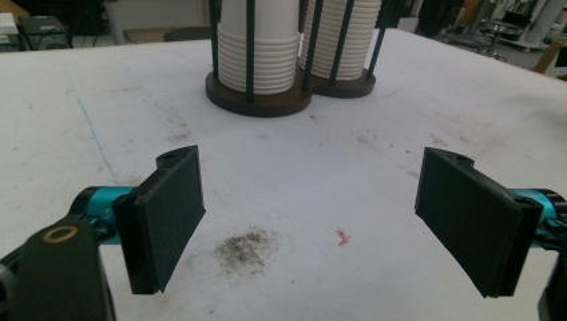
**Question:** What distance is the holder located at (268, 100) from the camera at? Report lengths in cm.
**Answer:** That's 26 centimeters.

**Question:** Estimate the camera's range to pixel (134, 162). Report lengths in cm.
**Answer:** Estimated at 19 centimeters.

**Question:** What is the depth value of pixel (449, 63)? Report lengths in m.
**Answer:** Pixel (449, 63) sits about 0.49 meters away.

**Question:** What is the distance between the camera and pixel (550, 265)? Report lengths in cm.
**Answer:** I'd say 16 centimeters.

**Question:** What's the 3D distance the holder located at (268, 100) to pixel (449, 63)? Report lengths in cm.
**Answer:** I'd say 39 centimeters.

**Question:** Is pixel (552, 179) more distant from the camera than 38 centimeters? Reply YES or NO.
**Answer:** NO.

